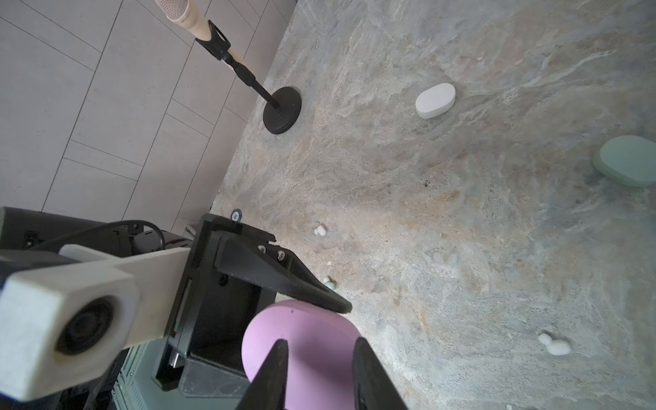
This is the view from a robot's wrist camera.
Distance between end-effector fingertips and the closed white case at (435, 99), in centimeters? A rough figure will do.
The fingertips are 41 cm from the closed white case at (435, 99).

